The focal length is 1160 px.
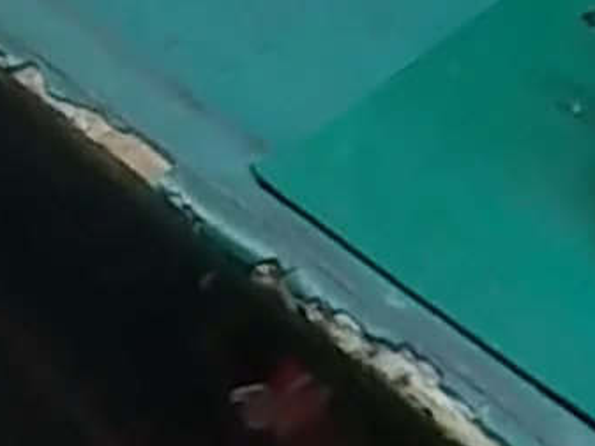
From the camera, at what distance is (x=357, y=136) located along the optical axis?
490 mm

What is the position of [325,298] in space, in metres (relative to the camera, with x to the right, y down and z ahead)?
(0.011, 0.029, 0.444)

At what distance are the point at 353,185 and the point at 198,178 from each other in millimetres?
69

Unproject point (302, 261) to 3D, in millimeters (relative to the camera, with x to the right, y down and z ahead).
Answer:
(2, 15, 455)

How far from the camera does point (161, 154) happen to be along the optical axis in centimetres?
51.0

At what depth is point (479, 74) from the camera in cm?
51.3

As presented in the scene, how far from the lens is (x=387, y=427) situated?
81.0 centimetres

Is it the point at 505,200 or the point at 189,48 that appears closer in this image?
the point at 505,200

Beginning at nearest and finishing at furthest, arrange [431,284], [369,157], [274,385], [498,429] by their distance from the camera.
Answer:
[498,429] → [431,284] → [369,157] → [274,385]

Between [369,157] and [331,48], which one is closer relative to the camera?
[369,157]

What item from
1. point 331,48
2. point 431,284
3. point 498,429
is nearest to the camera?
point 498,429

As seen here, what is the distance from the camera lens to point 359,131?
491mm

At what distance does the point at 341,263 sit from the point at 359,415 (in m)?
0.39

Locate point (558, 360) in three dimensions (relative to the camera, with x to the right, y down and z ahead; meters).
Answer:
(0.093, 0.049, 0.405)

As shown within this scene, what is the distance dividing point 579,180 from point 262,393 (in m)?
0.47

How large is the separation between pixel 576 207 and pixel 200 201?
15.6 centimetres

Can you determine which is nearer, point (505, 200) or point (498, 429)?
point (498, 429)

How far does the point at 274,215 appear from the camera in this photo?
470 millimetres

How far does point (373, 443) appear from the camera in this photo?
0.82 m

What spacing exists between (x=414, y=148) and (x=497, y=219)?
4.9cm

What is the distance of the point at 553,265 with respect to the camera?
1.451 ft

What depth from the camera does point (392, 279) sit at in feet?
1.43

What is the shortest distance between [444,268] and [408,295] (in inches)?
0.88
